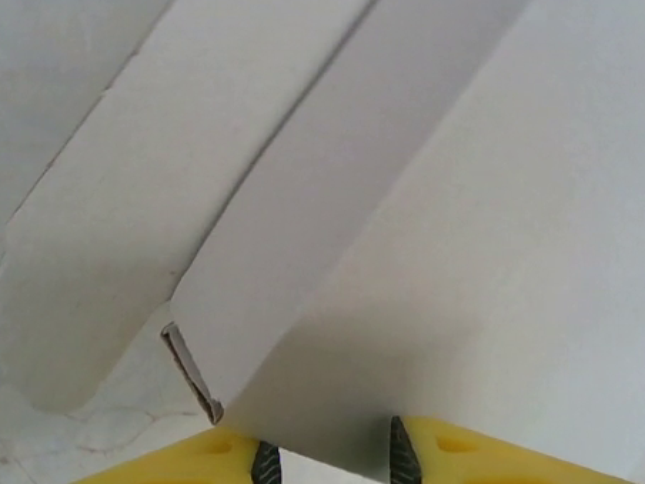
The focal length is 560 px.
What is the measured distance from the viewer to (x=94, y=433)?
0.16 m

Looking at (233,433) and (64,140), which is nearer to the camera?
(233,433)

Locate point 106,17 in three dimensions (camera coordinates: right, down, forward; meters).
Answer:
(-0.068, -0.071, 0.176)

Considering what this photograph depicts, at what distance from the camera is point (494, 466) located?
0.07 metres

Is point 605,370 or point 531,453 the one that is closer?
point 531,453

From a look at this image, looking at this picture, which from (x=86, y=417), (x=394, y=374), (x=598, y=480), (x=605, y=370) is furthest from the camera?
(x=86, y=417)

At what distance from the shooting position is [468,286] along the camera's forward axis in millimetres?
90

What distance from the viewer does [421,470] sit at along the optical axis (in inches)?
2.82

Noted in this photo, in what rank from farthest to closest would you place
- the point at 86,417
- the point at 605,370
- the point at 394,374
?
the point at 86,417 → the point at 605,370 → the point at 394,374

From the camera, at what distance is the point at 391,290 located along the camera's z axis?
84 mm

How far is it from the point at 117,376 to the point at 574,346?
0.12 m

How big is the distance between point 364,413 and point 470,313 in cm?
2.4

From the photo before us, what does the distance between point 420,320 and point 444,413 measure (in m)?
0.02

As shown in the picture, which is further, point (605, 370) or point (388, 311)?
point (605, 370)

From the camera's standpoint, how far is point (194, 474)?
0.07 meters

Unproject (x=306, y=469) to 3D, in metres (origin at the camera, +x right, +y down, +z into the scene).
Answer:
(-0.005, 0.069, 0.171)

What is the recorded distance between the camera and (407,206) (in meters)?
0.08

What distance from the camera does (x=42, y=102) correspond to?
16.9cm

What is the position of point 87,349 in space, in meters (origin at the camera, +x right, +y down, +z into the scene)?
(-0.067, 0.030, 0.161)

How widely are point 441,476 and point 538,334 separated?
44mm

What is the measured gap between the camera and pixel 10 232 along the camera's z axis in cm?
16.1

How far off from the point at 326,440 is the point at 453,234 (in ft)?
0.12
